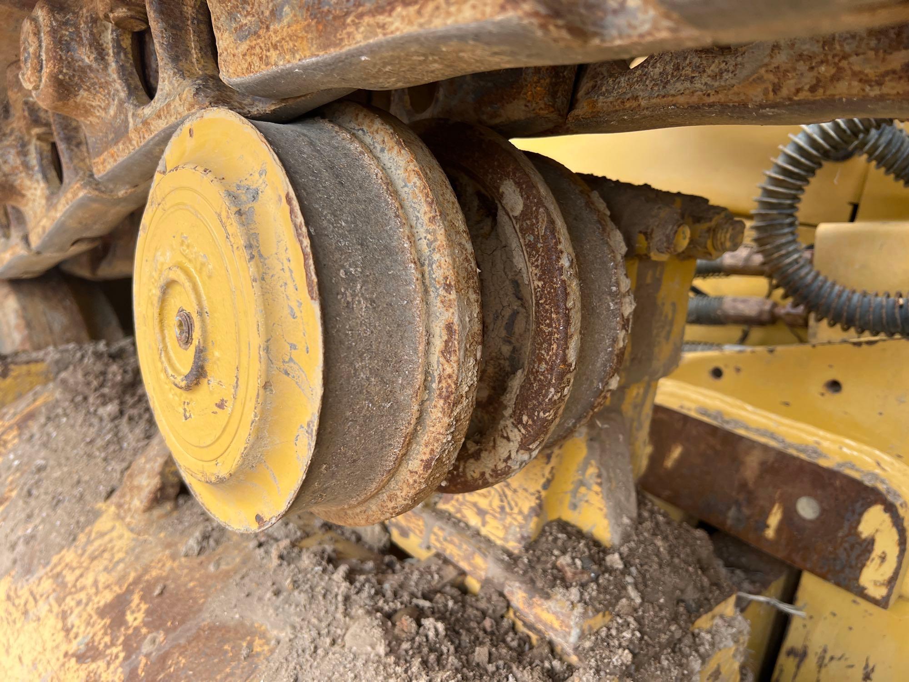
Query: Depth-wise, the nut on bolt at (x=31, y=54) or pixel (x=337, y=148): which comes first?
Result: pixel (x=337, y=148)
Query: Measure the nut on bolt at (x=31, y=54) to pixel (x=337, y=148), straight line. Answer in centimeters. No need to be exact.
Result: 24
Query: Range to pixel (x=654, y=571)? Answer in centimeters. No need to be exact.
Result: 41
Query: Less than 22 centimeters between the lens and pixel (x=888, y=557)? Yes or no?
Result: no
